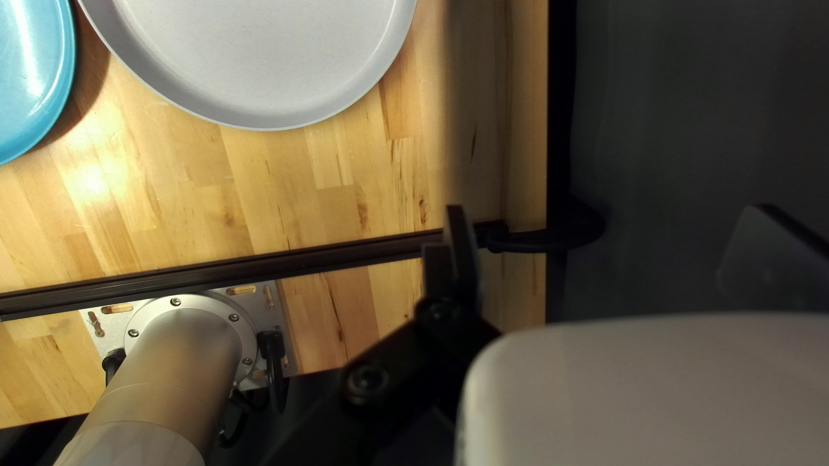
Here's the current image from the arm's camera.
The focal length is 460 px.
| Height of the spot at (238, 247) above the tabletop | 0.0 centimeters |
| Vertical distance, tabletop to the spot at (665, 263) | 7.5 centimeters |
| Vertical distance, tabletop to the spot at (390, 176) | 0.0 centimeters |
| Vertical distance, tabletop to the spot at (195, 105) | 1.6 centimeters |
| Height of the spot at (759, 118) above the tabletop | 13.2 centimeters |
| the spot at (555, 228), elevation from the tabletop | 2.5 centimeters |
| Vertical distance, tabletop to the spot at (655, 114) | 4.0 centimeters |
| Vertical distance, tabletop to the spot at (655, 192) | 5.3 centimeters |
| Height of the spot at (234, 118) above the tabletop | 1.6 centimeters |
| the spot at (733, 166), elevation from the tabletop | 12.0 centimeters |
